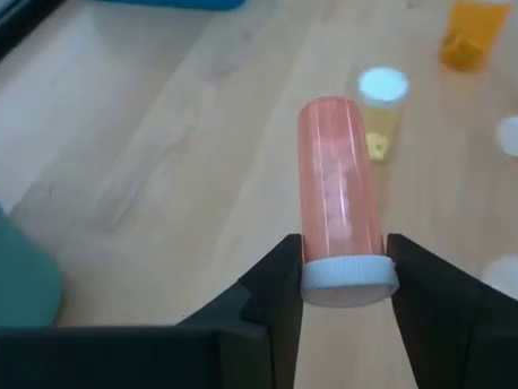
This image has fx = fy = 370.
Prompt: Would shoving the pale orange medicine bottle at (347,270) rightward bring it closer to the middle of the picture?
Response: no

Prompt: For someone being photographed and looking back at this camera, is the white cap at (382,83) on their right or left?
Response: left

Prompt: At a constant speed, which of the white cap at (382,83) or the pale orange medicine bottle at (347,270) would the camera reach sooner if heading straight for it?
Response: the pale orange medicine bottle

